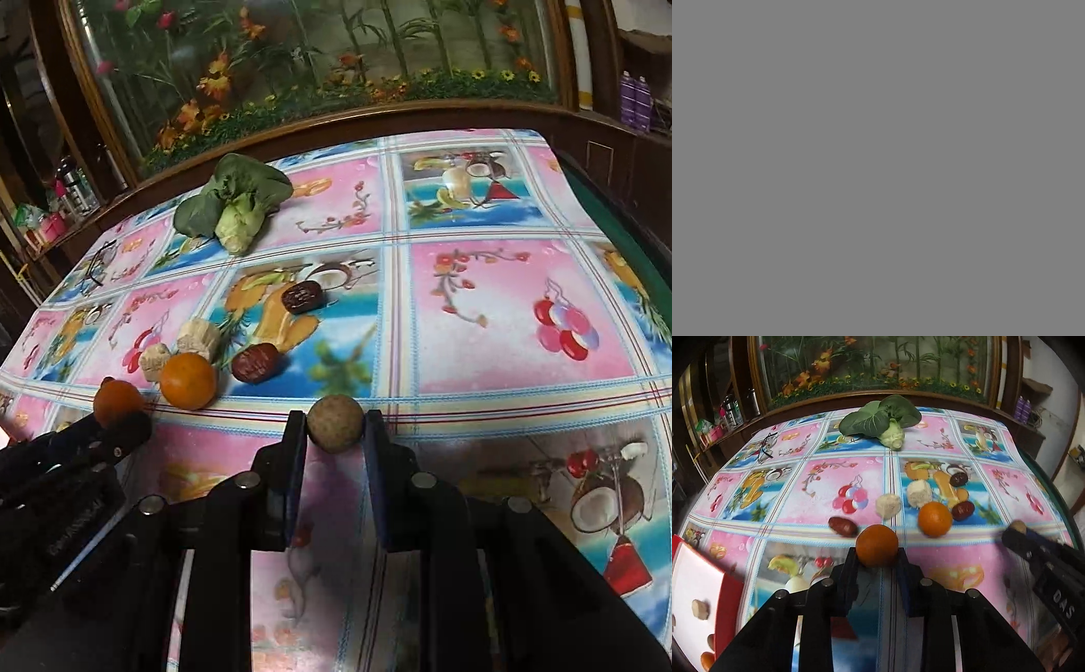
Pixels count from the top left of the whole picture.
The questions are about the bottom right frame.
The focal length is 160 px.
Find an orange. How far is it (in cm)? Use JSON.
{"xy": [877, 545], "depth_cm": 10.0}
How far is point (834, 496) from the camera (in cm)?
17.0
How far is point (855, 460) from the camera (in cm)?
21.6
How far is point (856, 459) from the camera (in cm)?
21.8
